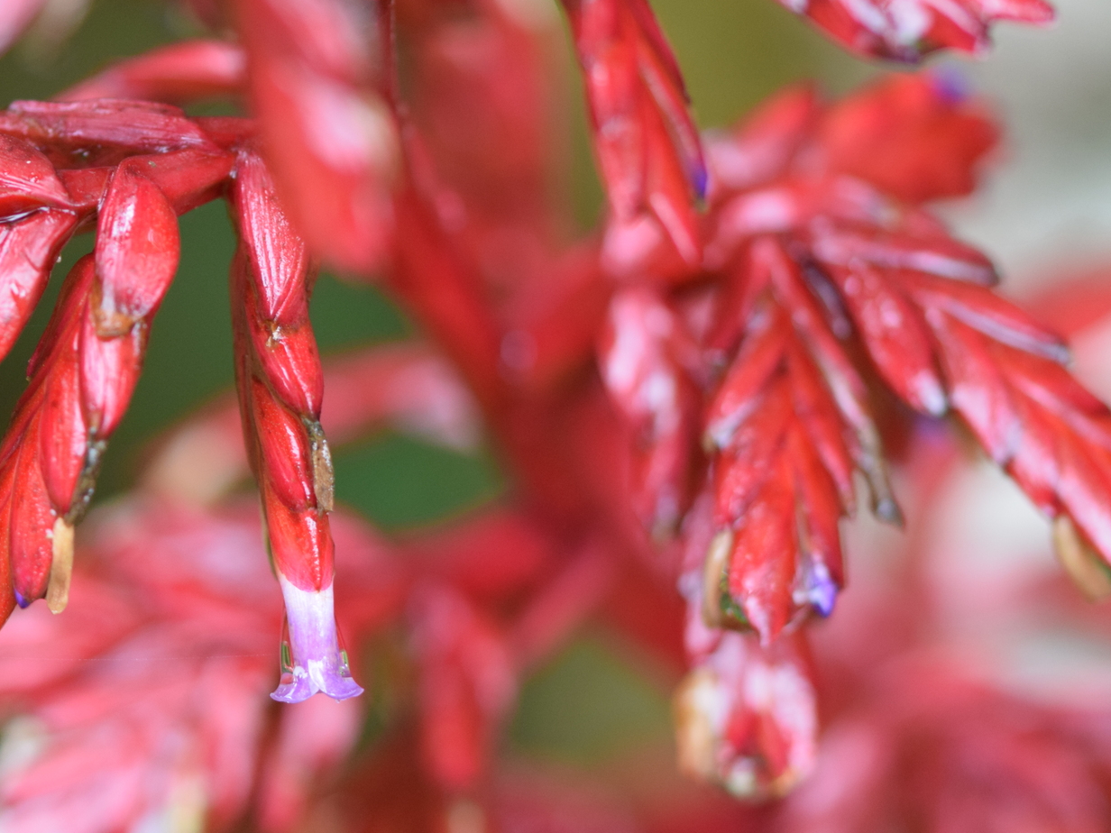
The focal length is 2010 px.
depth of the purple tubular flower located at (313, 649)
approx. 21.1 cm
